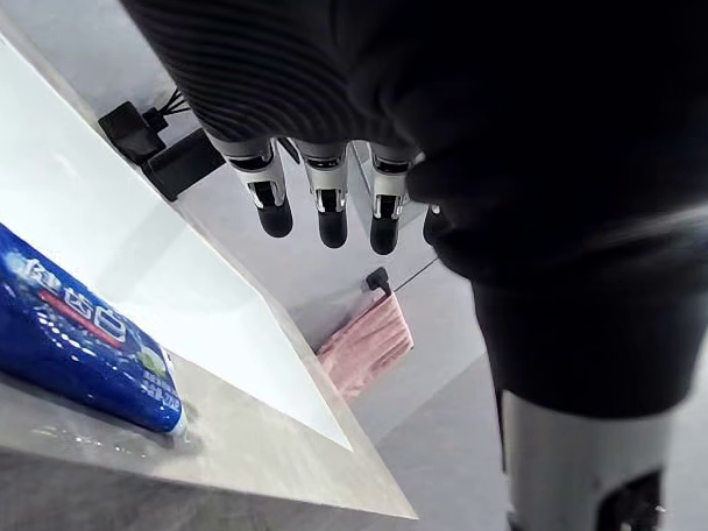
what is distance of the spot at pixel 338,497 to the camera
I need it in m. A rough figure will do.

Approx. 0.24 meters.

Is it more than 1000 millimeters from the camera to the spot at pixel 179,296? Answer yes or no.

No.

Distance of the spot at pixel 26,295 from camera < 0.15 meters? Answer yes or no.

Yes.

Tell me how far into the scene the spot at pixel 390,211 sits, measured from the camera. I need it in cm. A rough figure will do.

Approx. 18 centimeters.

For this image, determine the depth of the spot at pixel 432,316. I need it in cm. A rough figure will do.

Approx. 115 centimeters.

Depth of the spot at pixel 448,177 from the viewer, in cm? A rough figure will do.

Approx. 6 centimeters.

